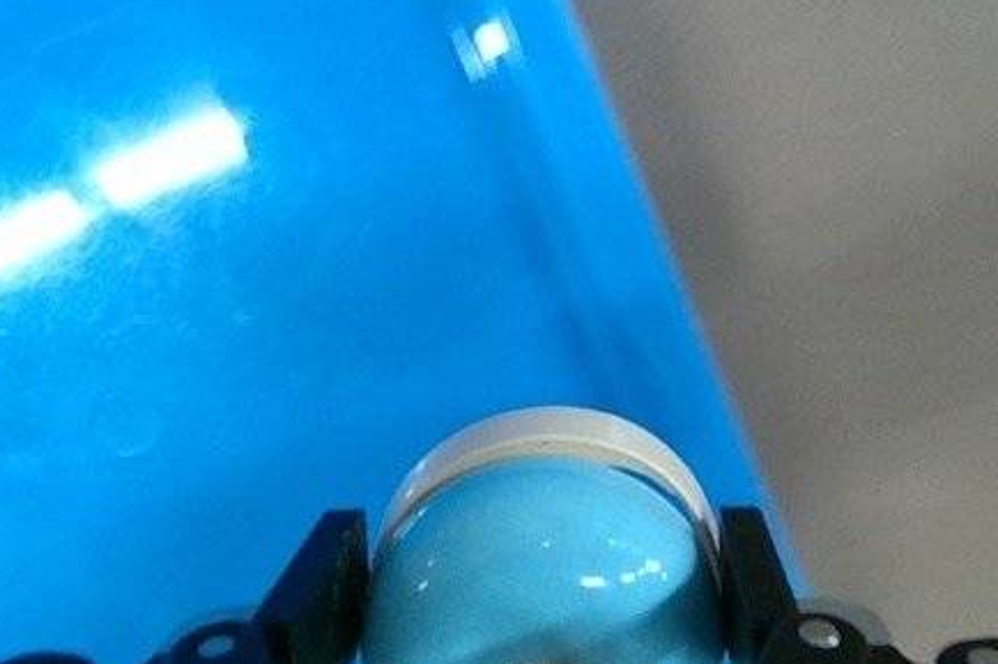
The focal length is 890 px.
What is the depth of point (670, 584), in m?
0.126
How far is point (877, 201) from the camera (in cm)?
20.4
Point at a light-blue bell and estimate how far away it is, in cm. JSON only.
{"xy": [543, 587], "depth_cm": 12.1}
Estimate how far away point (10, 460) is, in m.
0.214
